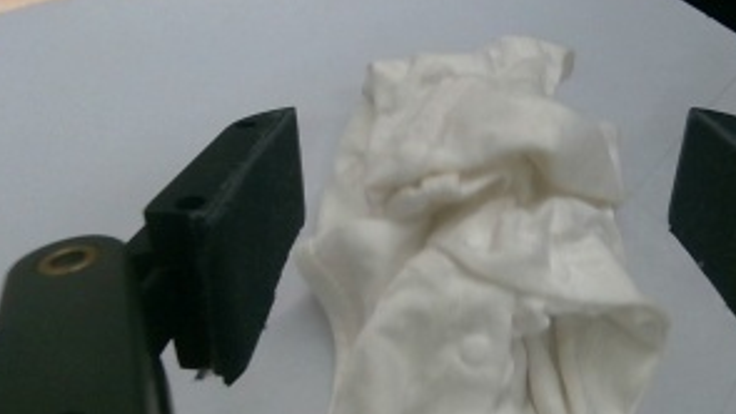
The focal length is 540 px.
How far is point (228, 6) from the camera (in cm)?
32.5
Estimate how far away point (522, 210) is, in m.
0.18
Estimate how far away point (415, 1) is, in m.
0.37
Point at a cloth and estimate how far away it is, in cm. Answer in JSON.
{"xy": [475, 308], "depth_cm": 16.8}
